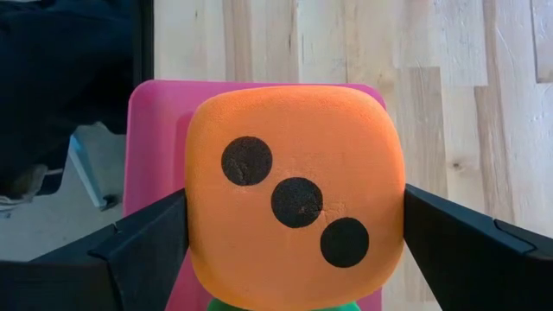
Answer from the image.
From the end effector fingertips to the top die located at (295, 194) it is 14 mm.
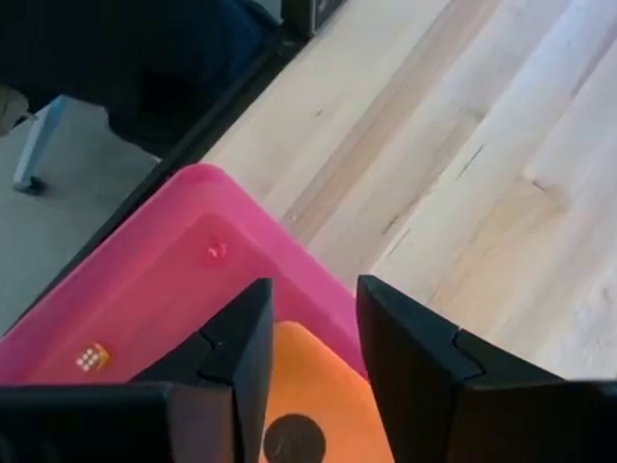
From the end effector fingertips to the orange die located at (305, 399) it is 32 mm.
